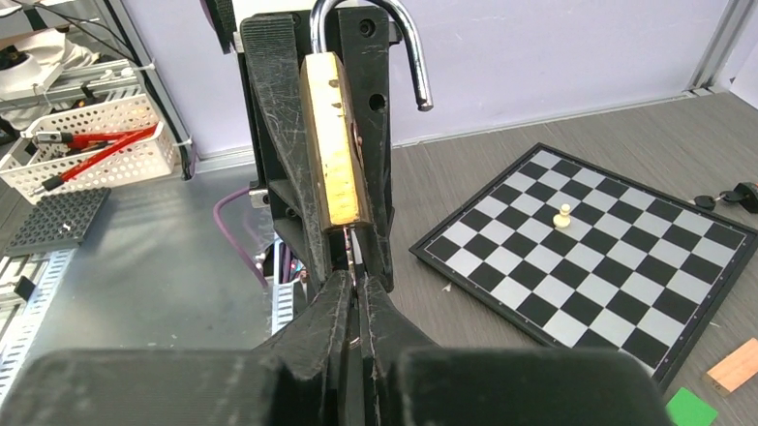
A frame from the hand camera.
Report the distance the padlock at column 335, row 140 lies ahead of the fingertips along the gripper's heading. 0.6 in
